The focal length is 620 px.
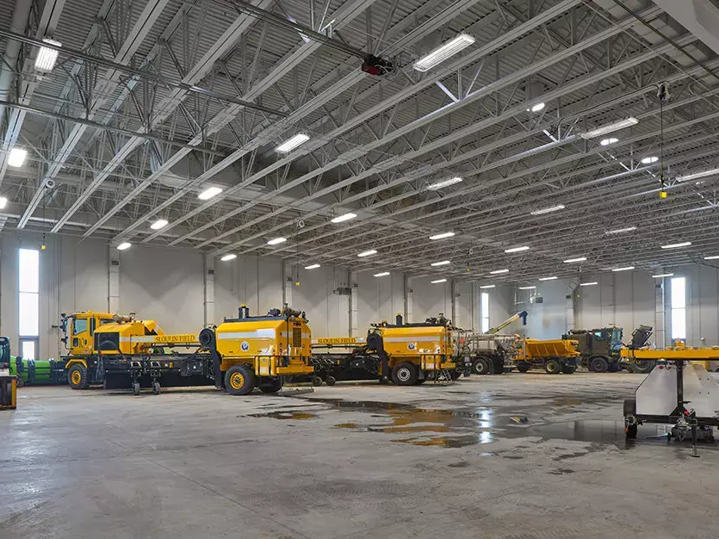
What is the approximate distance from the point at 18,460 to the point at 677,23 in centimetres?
1254

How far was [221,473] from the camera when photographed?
7244 mm

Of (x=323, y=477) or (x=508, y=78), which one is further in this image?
(x=508, y=78)

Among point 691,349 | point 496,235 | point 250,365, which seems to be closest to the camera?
point 691,349

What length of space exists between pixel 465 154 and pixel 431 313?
27627 mm

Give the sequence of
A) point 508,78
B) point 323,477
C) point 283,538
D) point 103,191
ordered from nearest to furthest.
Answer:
point 283,538 < point 323,477 < point 508,78 < point 103,191

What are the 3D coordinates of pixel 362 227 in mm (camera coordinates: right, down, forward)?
(156, -1912, 28470)

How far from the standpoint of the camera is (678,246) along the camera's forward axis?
106ft

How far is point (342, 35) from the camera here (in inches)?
492

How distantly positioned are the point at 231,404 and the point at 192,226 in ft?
44.2

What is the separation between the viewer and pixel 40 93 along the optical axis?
15100mm

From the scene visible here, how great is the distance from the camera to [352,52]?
35.3 feet

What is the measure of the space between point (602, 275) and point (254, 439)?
130 ft

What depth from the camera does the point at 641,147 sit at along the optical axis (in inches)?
742

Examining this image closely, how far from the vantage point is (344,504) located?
5.87m

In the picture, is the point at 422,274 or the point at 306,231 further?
the point at 422,274

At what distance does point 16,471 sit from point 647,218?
25.4 metres

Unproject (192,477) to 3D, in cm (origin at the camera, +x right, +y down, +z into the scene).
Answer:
(-190, 237, 707)

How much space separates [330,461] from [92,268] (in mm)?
24668

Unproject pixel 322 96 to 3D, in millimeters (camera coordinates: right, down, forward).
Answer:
(-789, -3693, 13230)

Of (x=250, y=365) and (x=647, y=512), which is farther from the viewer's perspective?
(x=250, y=365)

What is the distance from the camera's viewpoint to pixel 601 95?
52.1 feet

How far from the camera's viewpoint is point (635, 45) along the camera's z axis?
12.6 metres
